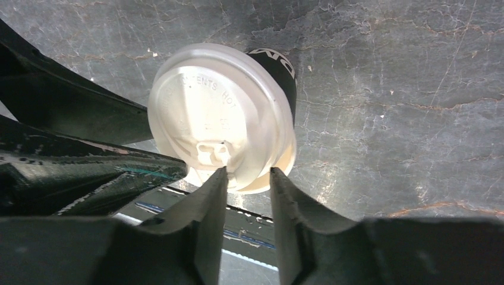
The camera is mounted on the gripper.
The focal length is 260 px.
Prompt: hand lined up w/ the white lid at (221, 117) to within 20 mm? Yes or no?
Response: No

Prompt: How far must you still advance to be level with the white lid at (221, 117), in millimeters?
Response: ~16 mm

